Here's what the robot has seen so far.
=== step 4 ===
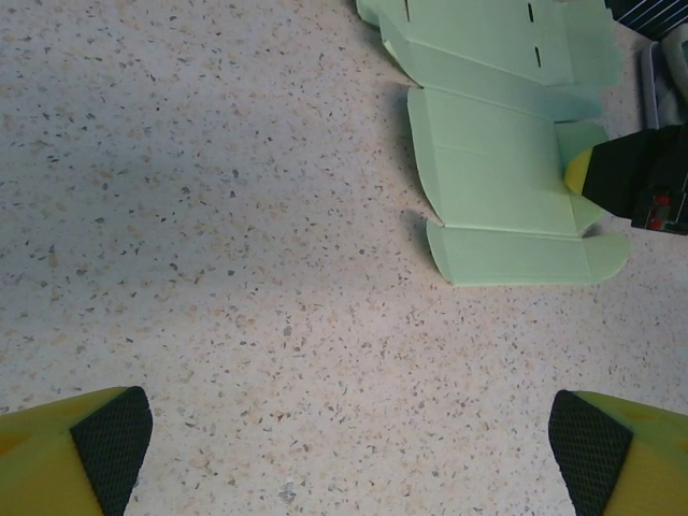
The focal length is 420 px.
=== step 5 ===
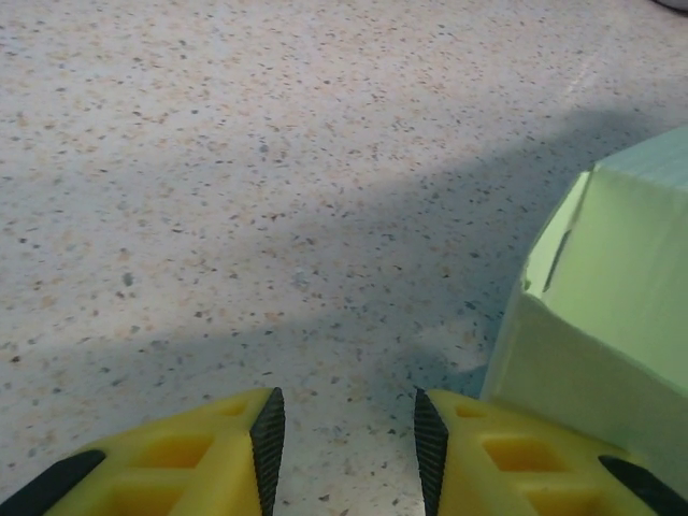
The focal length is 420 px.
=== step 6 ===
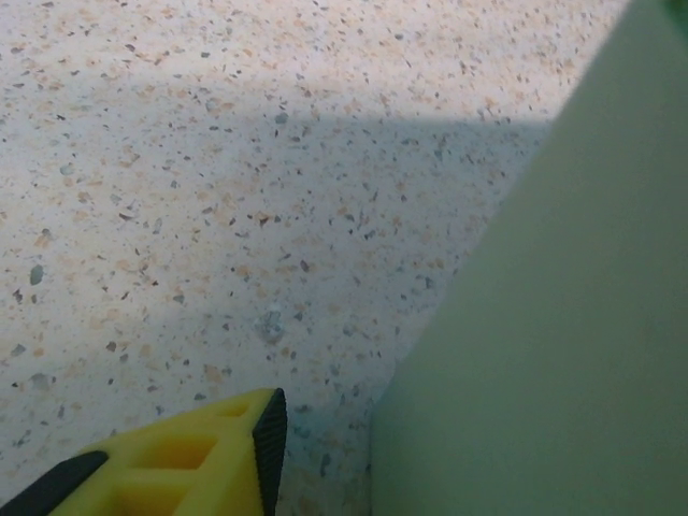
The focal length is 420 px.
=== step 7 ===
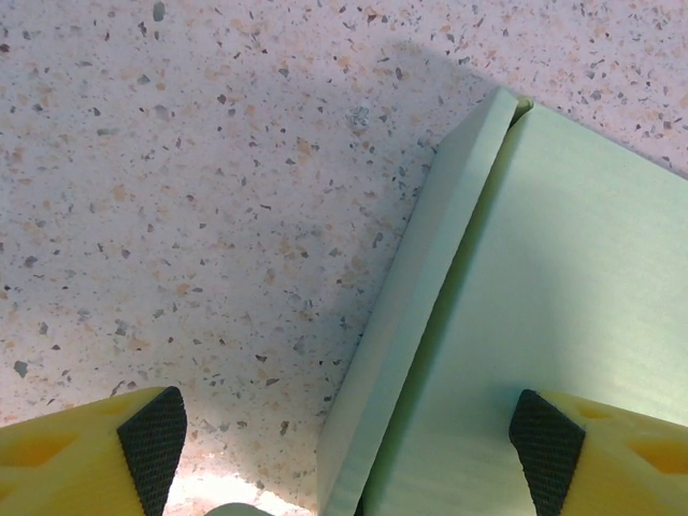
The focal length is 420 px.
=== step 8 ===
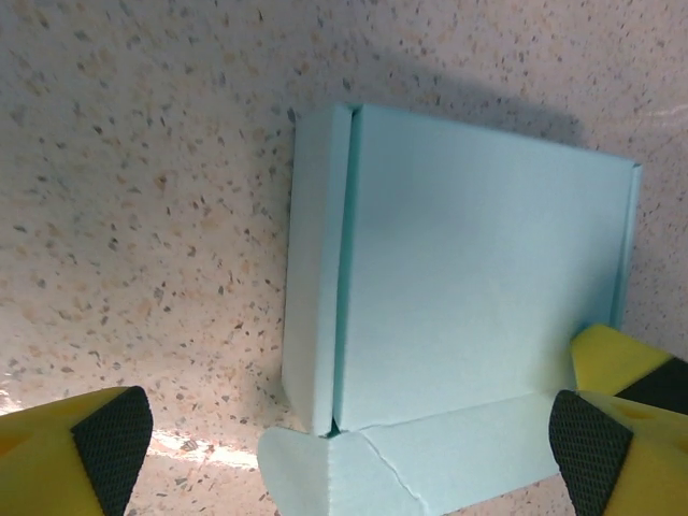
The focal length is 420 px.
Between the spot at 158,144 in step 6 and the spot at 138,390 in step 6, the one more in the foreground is the spot at 138,390 in step 6.
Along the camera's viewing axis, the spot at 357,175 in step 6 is 13.5 cm out.
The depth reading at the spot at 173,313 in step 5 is 15.1 cm.
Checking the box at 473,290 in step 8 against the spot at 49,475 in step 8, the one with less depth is the spot at 49,475 in step 8.
